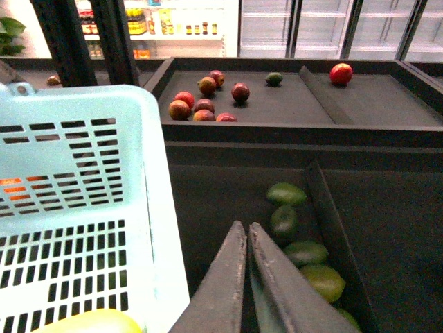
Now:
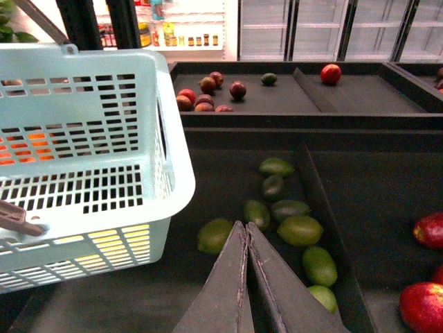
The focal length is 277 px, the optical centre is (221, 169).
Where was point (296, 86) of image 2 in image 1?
[303, 87]
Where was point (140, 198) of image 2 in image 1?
[124, 270]
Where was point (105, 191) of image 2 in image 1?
[79, 259]
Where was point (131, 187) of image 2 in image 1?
[112, 254]
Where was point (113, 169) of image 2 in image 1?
[91, 227]
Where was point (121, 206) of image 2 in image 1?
[99, 283]
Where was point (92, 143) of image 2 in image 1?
[63, 197]
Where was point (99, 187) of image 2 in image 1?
[71, 254]
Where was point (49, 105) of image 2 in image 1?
[0, 159]
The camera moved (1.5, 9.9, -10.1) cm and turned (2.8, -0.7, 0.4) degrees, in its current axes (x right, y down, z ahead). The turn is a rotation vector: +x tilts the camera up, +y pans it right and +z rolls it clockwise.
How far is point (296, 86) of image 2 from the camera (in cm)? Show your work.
In image 1: (303, 87)
Lens distortion: small
Corrected for the turn = (303, 87) rotated by (-2.8, 0.7, -0.4) degrees = (305, 101)
Parallax in y = 101 - 86 = 15 px
Pixels from centre = 101 - 169 = -68 px
Depth = (focal length × move down - pixels from centre × move ahead) / parallax = (277 × 9.9 - (-68) × (-10.1)) / 15 = (2742.3 - 686.8) / 15 = 2055.5 / 15 = 137.0 cm
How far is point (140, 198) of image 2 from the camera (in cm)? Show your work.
In image 1: (124, 270)
Lens distortion: small
Corrected for the turn = (124, 270) rotated by (-2.8, 0.7, -0.4) degrees = (127, 286)
Parallax in y = 286 - 198 = 88 px
Pixels from centre = 286 - 169 = 117 px
Depth = (focal length × move down - pixels from centre × move ahead) / parallax = (277 × 9.9 - 117 × (-10.1)) / 88 = (2742.3 - (-1181.7)) / 88 = 3924 / 88 = 44.6 cm
